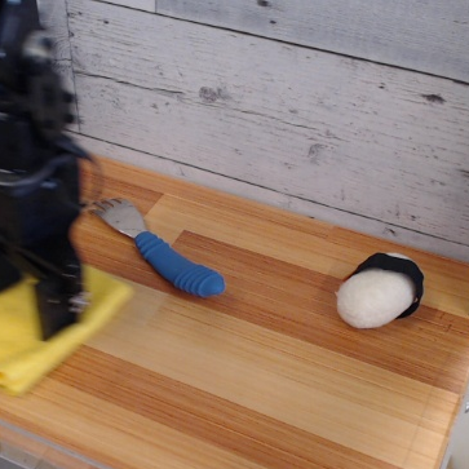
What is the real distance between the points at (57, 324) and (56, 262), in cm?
5.7
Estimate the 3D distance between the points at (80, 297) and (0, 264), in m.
0.08
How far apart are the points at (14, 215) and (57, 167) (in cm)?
3.4
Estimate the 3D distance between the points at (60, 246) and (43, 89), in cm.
9.2
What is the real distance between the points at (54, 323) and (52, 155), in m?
0.10
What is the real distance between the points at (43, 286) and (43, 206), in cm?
4.4
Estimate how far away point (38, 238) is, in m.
0.44
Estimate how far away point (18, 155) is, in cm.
39.7
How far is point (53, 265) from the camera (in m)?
0.43
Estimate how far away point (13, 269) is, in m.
0.50
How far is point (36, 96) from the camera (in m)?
0.37
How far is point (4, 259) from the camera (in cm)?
49.1
